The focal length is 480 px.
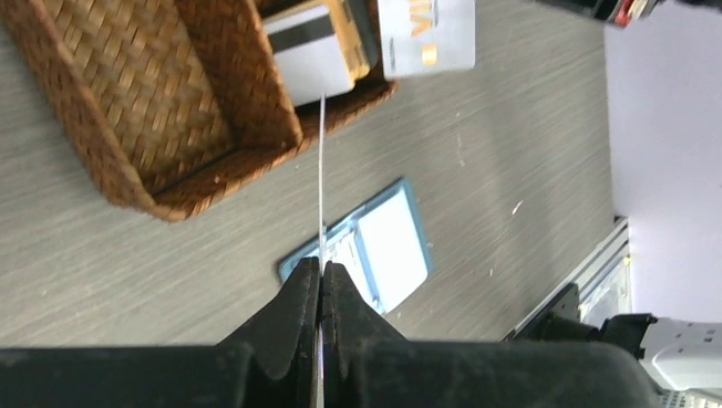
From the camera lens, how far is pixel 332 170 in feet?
1.295

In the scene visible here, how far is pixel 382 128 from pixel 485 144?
0.164 metres

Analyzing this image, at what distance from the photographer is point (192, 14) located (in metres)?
0.286

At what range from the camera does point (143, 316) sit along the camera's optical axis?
11.72 inches

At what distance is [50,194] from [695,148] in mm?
816

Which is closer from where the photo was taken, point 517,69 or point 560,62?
point 517,69

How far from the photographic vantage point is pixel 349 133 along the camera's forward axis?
40.4 centimetres

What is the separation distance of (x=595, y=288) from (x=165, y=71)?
28.77 inches

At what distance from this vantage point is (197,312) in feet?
1.060

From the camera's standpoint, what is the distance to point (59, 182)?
257 millimetres

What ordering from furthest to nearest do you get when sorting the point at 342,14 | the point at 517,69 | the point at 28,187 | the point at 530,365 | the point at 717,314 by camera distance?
the point at 717,314 > the point at 517,69 > the point at 342,14 > the point at 28,187 > the point at 530,365

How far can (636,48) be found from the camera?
724 mm

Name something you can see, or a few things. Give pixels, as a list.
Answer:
- white card [321, 160]

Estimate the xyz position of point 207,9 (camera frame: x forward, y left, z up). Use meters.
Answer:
(0.272, 0.089, 0.113)

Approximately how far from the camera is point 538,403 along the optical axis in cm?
3.2

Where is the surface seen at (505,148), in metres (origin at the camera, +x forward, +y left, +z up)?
(0.572, -0.167, 0.065)

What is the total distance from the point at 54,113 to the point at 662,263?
0.903 metres

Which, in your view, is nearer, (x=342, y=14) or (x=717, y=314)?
(x=342, y=14)
